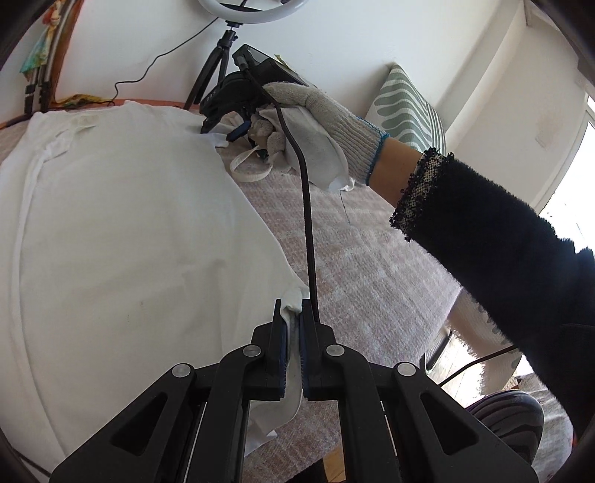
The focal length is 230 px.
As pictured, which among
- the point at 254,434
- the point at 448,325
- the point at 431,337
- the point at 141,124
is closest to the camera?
the point at 254,434

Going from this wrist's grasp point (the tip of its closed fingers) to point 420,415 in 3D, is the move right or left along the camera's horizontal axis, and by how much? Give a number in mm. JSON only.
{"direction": "right", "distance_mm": 36}

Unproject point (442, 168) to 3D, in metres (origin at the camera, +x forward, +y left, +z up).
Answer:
(0.154, -0.126, 0.065)

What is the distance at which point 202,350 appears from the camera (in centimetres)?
12.1

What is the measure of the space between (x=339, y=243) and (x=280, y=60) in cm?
23.1

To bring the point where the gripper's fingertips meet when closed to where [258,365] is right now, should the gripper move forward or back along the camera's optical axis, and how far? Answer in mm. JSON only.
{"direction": "back", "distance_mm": 57}

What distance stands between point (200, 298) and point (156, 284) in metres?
0.03

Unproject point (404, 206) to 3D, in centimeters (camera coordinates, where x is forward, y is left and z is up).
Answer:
(18.5, -9.9, 3.6)

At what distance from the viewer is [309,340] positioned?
86mm

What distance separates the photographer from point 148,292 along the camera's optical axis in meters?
0.12

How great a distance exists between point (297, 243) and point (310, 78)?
584 mm

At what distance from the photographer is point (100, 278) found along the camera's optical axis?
11.2 centimetres

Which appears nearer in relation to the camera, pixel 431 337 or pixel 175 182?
pixel 175 182

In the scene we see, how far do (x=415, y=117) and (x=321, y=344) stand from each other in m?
0.85

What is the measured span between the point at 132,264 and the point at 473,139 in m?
1.70

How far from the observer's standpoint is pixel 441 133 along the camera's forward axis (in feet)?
2.80

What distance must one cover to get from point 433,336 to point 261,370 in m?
0.26

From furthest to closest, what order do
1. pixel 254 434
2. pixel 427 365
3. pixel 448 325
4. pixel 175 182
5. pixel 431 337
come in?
pixel 427 365 > pixel 448 325 > pixel 431 337 > pixel 175 182 > pixel 254 434

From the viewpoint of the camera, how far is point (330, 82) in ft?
1.90

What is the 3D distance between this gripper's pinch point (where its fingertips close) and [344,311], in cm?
8.8

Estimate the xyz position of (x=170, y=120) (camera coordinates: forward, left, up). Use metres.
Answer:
(0.314, 0.213, 0.220)

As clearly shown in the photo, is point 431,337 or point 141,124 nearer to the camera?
point 431,337

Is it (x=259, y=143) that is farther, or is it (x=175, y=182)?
(x=259, y=143)

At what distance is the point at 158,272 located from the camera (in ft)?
0.45

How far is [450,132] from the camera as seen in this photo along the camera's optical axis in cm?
92.9

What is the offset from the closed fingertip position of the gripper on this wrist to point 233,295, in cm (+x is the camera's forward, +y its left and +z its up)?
(2.6, 4.2, 0.0)

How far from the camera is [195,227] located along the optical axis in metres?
0.18
